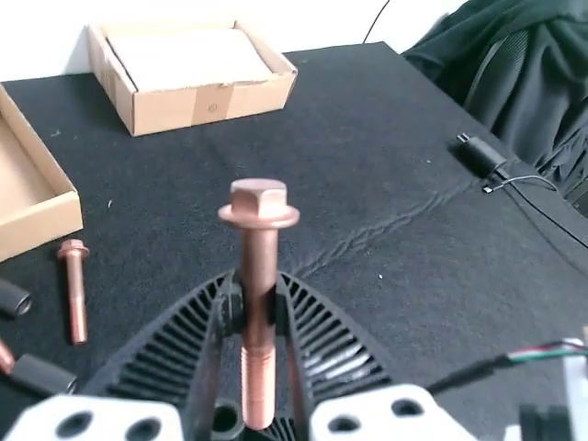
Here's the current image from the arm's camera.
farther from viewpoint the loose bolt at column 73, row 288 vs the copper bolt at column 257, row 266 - The loose bolt.
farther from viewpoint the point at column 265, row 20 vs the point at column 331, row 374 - The point at column 265, row 20.
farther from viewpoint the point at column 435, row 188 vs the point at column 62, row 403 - The point at column 435, row 188.
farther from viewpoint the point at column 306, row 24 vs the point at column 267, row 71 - The point at column 306, row 24.
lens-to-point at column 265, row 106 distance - 17.0 inches.
